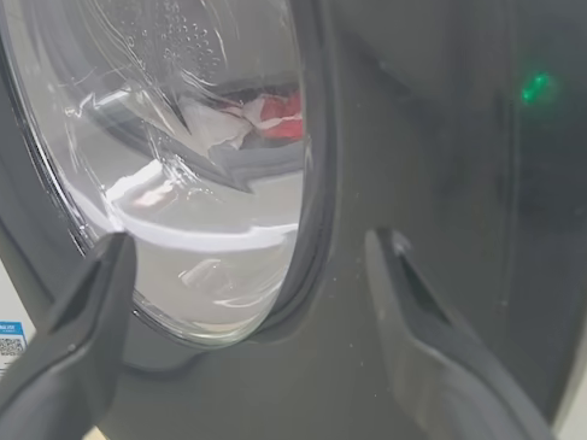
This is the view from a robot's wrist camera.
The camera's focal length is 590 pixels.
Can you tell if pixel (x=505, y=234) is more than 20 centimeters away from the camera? No
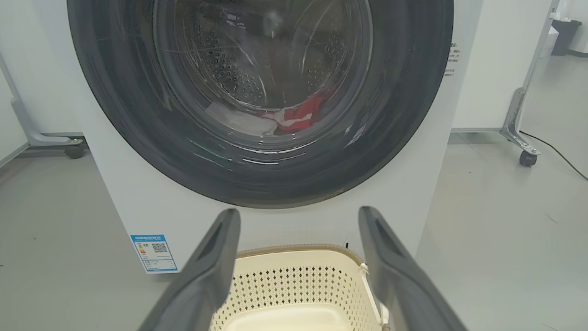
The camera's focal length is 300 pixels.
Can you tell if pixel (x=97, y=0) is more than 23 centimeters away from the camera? Yes
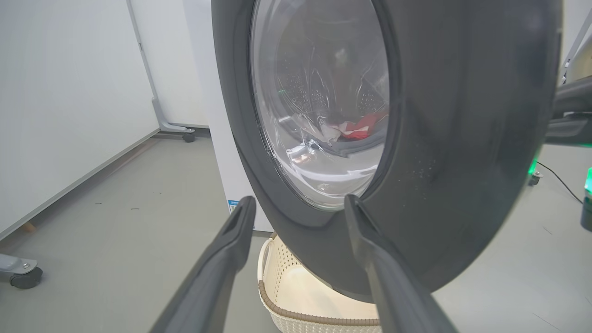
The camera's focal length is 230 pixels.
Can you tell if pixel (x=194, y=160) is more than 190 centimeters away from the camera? No
